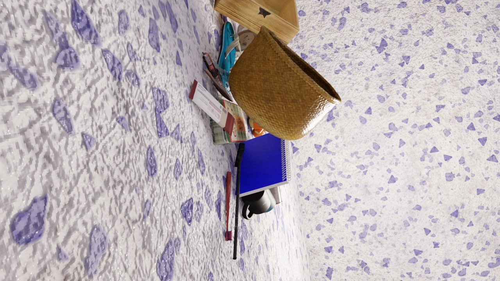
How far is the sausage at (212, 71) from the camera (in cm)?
96.9
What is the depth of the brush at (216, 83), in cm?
95.6
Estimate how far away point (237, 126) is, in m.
0.968
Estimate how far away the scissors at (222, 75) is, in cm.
101.8
